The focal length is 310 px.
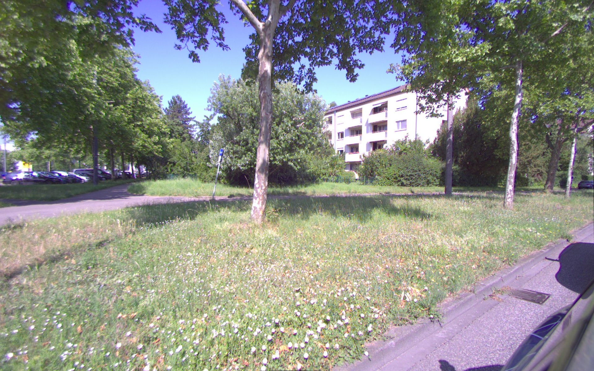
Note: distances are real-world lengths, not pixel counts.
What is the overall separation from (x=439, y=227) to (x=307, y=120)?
18.3m

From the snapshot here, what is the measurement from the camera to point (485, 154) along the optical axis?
111 ft

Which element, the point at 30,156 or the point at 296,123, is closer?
the point at 296,123

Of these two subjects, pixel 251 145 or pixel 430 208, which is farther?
pixel 251 145

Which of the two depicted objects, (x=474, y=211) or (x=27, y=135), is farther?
(x=27, y=135)

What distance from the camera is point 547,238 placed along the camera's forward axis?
6.86m

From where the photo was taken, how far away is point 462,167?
3482 centimetres

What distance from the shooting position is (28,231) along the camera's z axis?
6.84 metres

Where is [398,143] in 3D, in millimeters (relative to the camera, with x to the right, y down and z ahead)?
(12727, -4481, 36987)

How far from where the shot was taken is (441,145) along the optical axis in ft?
120

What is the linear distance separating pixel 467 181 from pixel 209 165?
2879 centimetres

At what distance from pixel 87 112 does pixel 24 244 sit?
1990cm

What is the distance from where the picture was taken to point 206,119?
97.7ft

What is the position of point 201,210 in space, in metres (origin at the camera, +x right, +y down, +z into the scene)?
(-3.19, 0.95, 10.71)

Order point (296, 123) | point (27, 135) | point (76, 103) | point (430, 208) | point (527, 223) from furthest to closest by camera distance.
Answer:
point (27, 135), point (76, 103), point (296, 123), point (430, 208), point (527, 223)

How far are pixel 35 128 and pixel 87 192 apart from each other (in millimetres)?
5104

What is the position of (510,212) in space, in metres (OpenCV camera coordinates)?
(7.25, 0.96, 10.22)

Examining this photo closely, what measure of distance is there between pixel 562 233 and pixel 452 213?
3450 mm

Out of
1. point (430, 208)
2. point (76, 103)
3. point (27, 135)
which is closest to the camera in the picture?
point (430, 208)

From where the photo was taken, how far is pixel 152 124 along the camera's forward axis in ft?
116

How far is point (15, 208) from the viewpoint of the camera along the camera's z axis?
41.9 ft

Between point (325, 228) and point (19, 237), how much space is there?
6.38 meters

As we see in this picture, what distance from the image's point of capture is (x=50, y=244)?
236 inches
